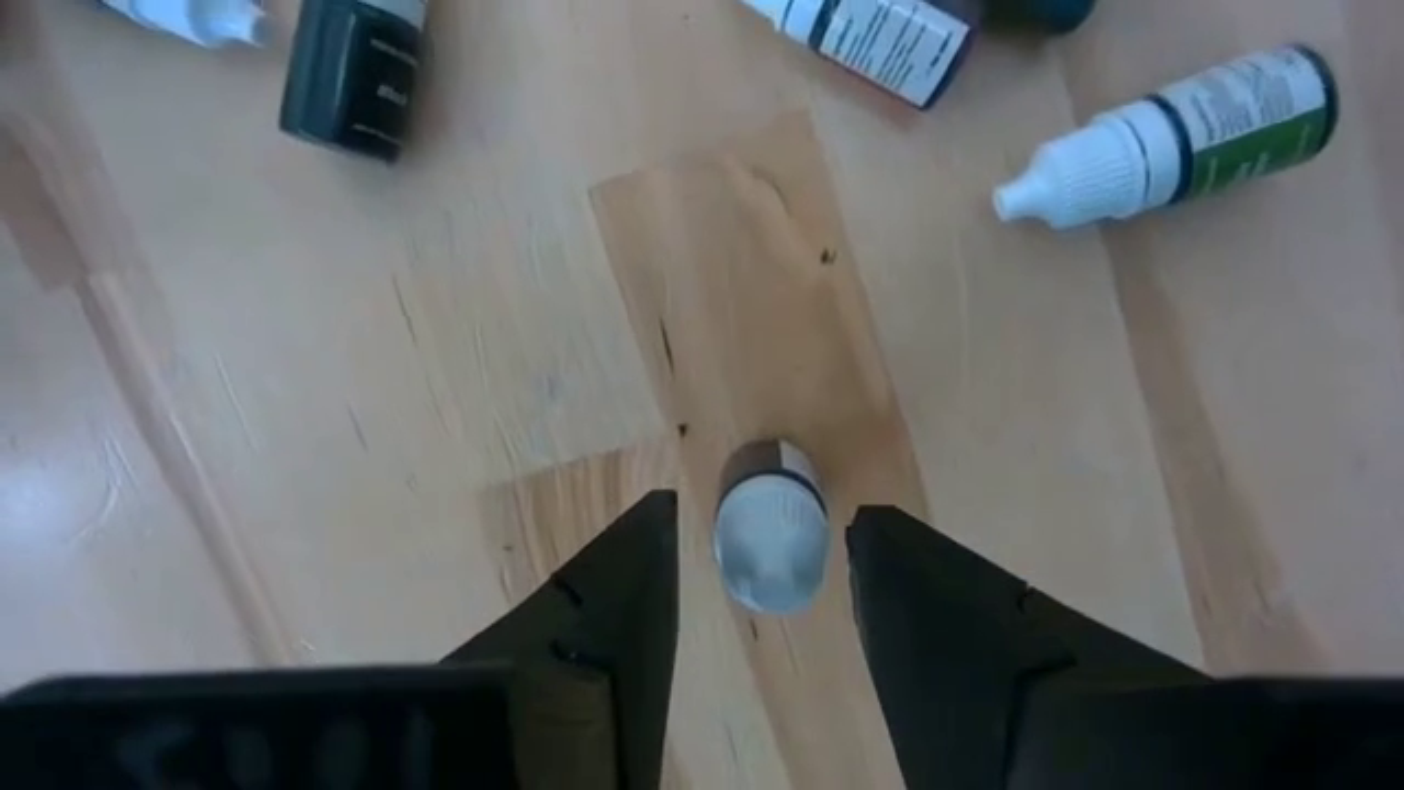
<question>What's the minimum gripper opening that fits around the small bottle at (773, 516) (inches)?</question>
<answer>My estimate is 0.7 in.</answer>
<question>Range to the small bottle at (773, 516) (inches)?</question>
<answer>Maybe 4.2 in.</answer>
